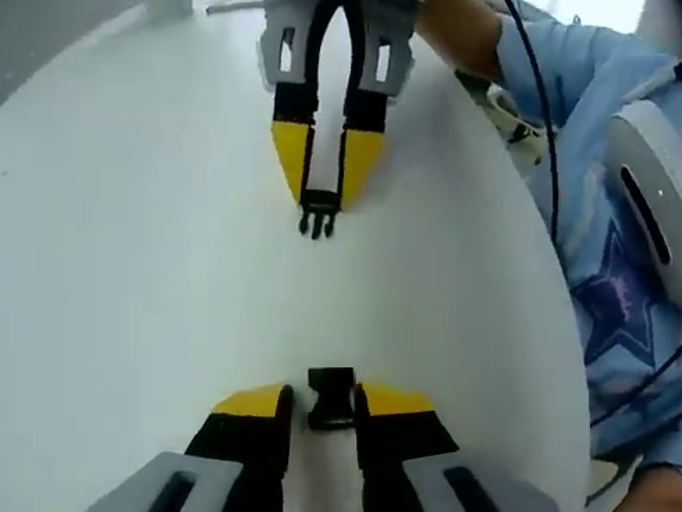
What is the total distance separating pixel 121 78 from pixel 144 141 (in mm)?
213

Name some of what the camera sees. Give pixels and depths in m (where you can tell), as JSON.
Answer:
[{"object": "white table", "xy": [106, 262], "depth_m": 0.143}, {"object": "light blue shirt", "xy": [636, 276]}]

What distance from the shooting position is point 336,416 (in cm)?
11.4

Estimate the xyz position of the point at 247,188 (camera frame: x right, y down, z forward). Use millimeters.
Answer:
(-61, -44, 182)

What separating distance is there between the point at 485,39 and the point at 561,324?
28.4cm

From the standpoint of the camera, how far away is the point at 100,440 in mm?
92

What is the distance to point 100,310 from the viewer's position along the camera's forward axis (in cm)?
12.8

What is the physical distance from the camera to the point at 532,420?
123 millimetres

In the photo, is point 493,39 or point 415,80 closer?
point 493,39

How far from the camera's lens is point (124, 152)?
0.193m

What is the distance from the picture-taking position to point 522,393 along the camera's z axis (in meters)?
0.132

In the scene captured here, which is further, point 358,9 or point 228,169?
point 228,169

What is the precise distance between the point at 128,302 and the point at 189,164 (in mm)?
110

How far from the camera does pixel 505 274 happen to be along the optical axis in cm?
16.9

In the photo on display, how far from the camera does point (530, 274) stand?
17.1 centimetres

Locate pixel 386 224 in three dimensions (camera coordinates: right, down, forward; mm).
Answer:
(28, -19, 178)

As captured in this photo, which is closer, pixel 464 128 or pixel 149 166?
pixel 149 166

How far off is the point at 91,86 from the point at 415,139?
46.5 centimetres
